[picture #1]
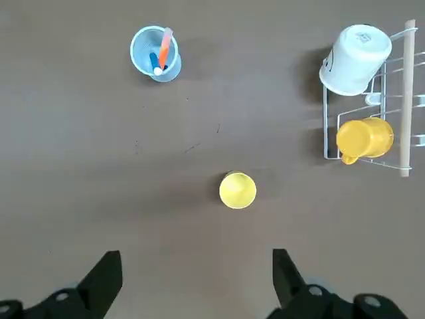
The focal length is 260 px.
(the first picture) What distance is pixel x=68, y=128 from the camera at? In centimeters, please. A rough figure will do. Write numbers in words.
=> sixty centimetres
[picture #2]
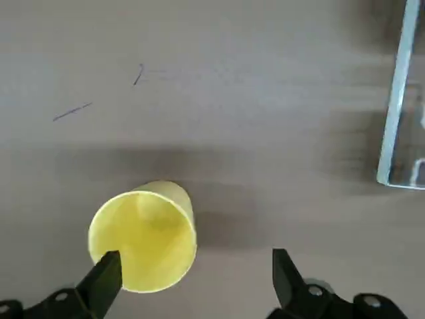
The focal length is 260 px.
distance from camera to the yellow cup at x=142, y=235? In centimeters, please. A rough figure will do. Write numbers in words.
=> twenty-four centimetres
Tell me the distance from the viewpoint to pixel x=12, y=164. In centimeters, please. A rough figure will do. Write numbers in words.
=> twenty-six centimetres
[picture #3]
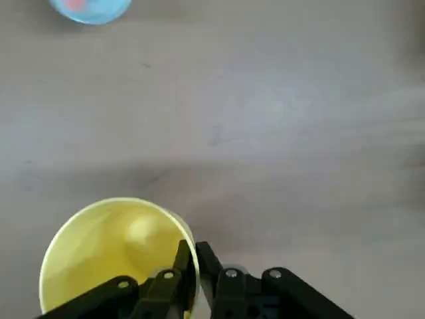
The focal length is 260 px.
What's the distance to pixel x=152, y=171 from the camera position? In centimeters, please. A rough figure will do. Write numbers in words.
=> twenty-six centimetres
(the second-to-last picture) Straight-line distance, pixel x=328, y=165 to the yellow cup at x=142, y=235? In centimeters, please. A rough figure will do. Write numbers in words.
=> nineteen centimetres
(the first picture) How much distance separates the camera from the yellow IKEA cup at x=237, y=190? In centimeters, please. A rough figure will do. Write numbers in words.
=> fifty-four centimetres
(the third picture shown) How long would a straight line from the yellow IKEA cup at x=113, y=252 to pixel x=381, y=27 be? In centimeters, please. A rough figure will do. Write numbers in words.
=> thirty-one centimetres
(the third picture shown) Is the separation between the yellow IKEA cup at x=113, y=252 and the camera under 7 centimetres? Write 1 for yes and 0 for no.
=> 0
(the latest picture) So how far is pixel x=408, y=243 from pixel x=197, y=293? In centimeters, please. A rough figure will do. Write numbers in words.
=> twenty-five centimetres
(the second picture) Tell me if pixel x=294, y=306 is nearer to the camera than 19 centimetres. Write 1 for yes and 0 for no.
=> 1
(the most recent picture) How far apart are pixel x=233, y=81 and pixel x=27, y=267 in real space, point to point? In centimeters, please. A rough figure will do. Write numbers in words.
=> twenty-nine centimetres
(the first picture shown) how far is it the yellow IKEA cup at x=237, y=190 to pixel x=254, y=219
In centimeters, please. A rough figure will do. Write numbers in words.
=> thirteen centimetres
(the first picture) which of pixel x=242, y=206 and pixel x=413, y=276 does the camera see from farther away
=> pixel x=413, y=276
